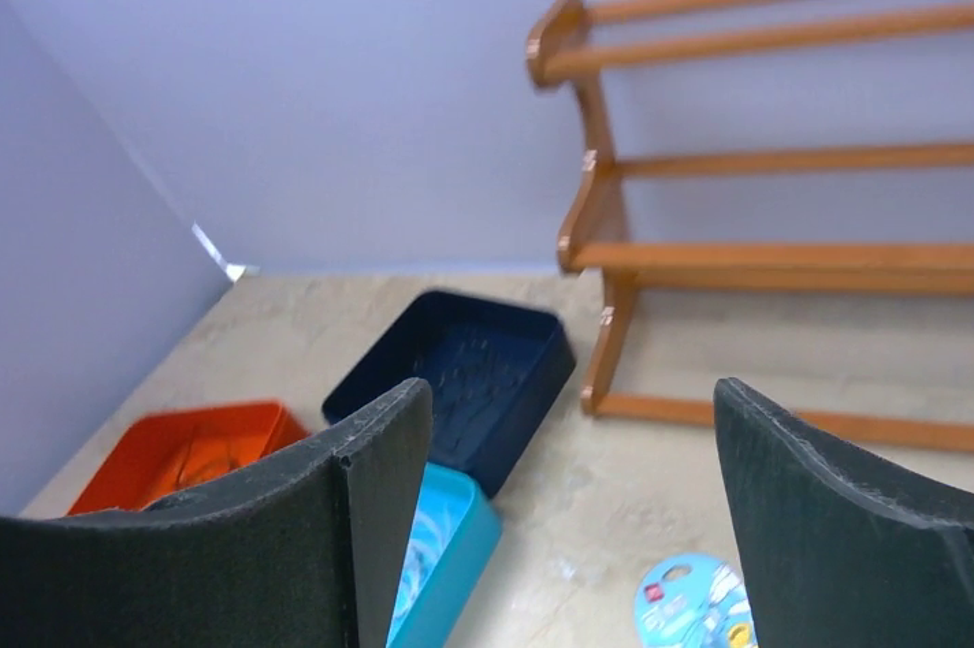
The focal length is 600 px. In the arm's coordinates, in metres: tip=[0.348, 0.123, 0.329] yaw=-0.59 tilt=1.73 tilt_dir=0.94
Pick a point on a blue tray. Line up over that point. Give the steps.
Blue tray: pixel (427, 599)
Going straight down, the gripper lands: below the image
Gap right in the image ≈ -0.172 m
Gap up in the image ≈ 0.076 m
Image right, in the arm's axes = (cos(yaw), sin(yaw)) = (cos(-0.59), sin(-0.59)) = (0.831, -0.556)
Image up, in the arm's axes = (-sin(yaw), cos(yaw)) = (0.556, 0.831)
Move = gap right × image right + gap up × image up = -0.172 × (0.831, -0.556) + 0.076 × (0.556, 0.831) = (-0.101, 0.159) m
Goal = tip + move = (0.348, 0.123) + (-0.101, 0.159) = (0.247, 0.282) m
Length of the move = √((-0.101)² + 0.159²) = 0.188 m
Already lined up (within 0.02 m)? 0.188 ≥ 0.02, so no
